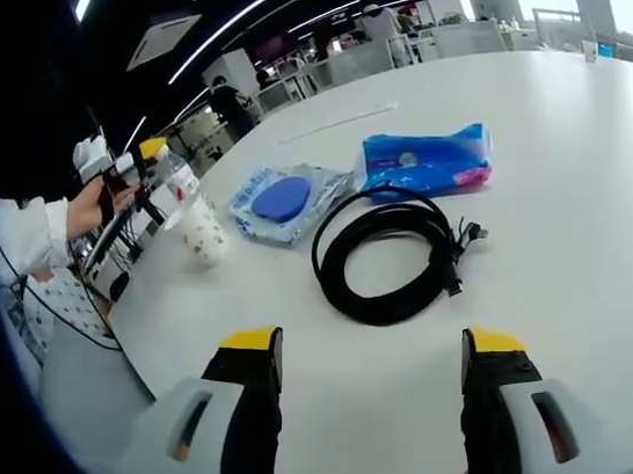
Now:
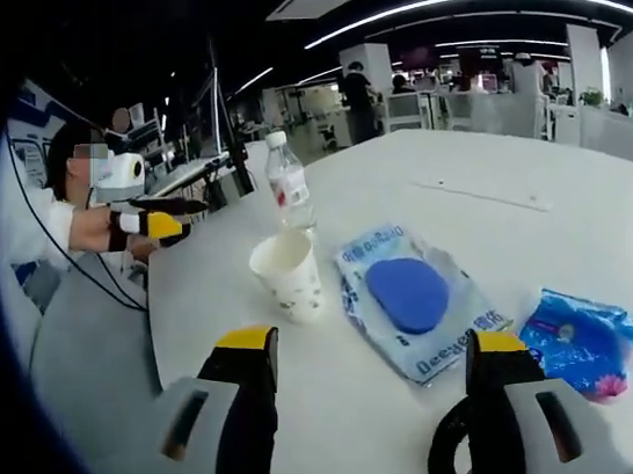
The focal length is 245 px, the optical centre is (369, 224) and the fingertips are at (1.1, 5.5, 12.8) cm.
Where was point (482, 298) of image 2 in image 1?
[331, 172]
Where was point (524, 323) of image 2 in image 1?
[365, 169]
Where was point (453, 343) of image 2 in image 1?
[313, 205]
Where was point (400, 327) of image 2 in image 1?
[279, 221]
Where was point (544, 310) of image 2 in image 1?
[373, 150]
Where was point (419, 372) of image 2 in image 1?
[295, 234]
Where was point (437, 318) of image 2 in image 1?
[303, 201]
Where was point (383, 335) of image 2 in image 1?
[268, 231]
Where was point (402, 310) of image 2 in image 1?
[279, 210]
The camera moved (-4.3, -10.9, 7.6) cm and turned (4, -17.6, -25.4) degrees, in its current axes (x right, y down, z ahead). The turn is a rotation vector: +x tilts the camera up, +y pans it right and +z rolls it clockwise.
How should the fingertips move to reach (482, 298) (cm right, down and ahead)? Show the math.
Match in image 1: (331, 172)
Lens distortion: too large to triangulate
Depth ≈ 21.2 cm
Right of the camera ≈ 11.0 cm
Down from the camera ≈ 7.2 cm
From the fingertips = (right, down, depth) - fingertips = (11.0, 7.2, 21.2) - (1.1, 5.5, 12.8) = (9.9, 1.7, 8.4) cm
Would closing now pinch that exact spot? no
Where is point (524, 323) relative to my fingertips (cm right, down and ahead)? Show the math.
Match in image 1: (365, 169)
Lens distortion: too large to triangulate
Depth ≈ 17.1 cm
Right of the camera ≈ 13.7 cm
Down from the camera ≈ 8.8 cm
From the fingertips = (right, down, depth) - fingertips = (13.7, 8.8, 17.1) - (1.1, 5.5, 12.8) = (12.6, 3.3, 4.3) cm
Would closing now pinch that exact spot? no
